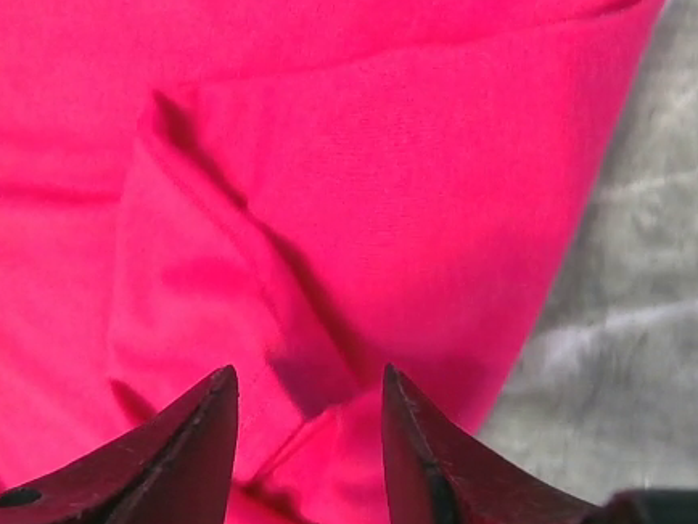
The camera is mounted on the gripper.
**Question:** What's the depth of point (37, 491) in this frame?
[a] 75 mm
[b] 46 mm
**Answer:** a

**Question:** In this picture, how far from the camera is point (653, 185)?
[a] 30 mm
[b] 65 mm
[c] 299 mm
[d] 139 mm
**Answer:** d

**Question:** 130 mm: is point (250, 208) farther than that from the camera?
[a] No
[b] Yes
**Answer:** b

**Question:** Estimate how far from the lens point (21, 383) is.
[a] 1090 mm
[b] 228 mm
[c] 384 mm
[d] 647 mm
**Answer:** b

